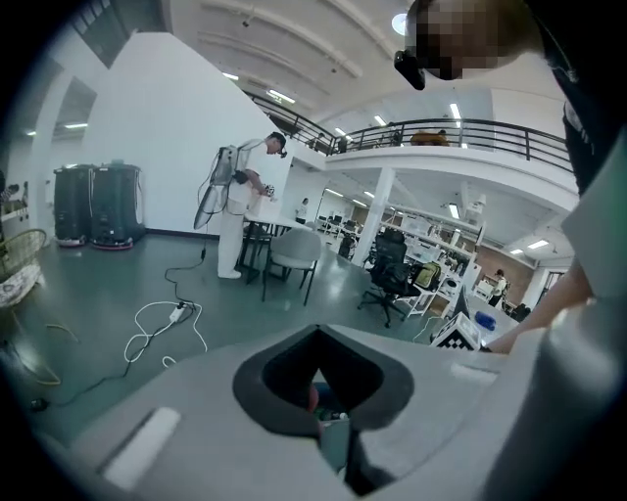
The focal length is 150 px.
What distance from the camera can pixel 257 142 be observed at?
1.054 meters

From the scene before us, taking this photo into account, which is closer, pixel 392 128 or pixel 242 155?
pixel 242 155

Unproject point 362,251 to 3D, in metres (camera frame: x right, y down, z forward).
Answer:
(1.051, -0.012, 3.142)

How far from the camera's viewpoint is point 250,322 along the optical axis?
1.028 meters

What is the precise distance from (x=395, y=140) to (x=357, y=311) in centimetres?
385.7

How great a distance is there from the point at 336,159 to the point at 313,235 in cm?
371.2

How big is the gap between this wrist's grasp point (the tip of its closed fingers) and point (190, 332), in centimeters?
114.1

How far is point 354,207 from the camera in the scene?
19.045 feet

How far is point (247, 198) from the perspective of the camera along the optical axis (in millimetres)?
1195

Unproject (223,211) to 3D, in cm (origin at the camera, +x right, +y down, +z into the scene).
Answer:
(-81.5, -36.5, 117.4)

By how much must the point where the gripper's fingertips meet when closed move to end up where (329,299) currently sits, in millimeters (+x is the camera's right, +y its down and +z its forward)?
(164, 506, 1571)

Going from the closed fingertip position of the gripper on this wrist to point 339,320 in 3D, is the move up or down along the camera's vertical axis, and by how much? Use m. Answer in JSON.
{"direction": "down", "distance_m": 0.620}

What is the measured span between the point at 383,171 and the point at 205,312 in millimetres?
3633

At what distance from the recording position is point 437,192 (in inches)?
122.12

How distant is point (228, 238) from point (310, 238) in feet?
2.501

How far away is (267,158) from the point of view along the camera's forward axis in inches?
87.04

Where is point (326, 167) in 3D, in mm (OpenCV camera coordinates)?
(364, -2637, 4201)

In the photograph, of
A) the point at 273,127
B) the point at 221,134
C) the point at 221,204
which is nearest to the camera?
the point at 221,204

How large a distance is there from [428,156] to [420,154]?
0.475 ft

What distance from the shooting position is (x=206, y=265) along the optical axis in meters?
1.505

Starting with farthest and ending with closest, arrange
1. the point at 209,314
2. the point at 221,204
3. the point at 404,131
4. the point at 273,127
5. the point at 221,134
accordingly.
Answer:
the point at 404,131 > the point at 273,127 > the point at 221,134 > the point at 221,204 > the point at 209,314

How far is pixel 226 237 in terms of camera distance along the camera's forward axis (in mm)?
1233

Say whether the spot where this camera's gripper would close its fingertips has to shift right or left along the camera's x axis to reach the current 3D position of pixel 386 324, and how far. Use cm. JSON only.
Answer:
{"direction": "right", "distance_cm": 77.4}

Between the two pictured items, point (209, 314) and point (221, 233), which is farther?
point (221, 233)

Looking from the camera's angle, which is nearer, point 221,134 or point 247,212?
point 247,212

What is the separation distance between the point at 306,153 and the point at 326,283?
3.773m

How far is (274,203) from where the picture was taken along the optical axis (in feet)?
4.499
